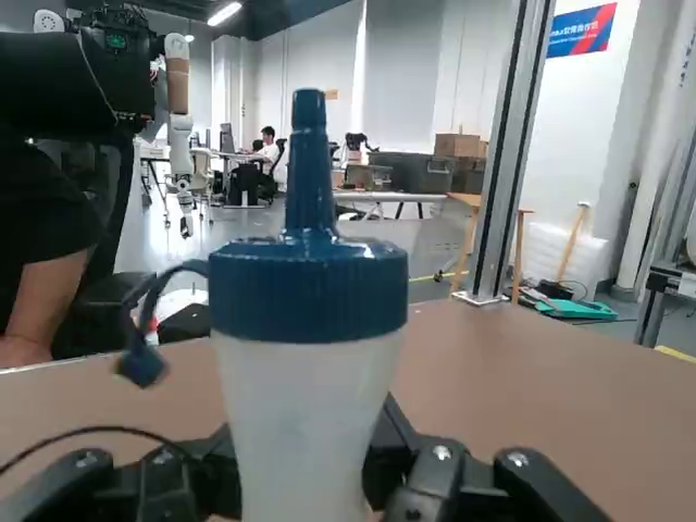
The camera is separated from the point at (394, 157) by 2478 millimeters.
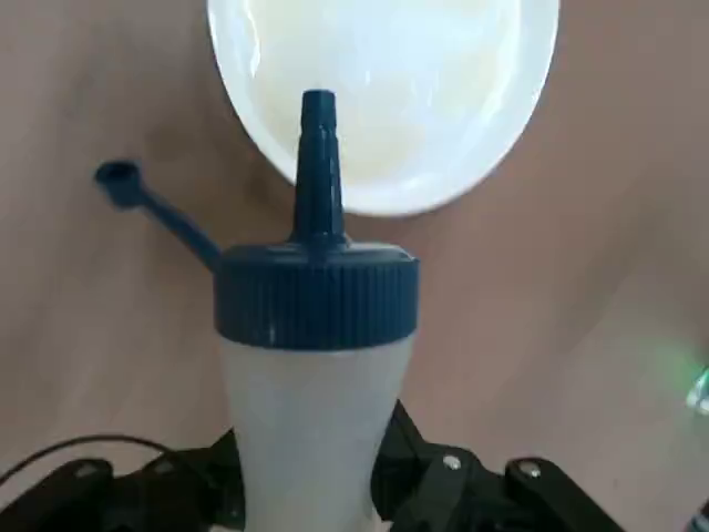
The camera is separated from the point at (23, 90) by 184 millimeters.
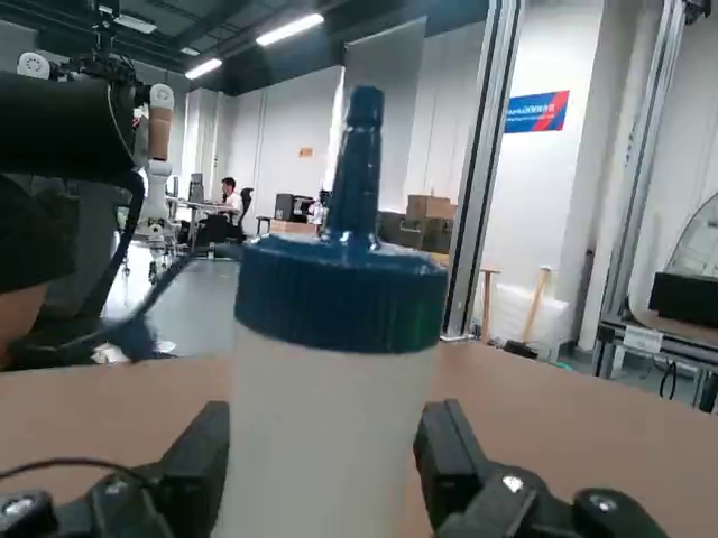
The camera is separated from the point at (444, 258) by 2755 millimeters.
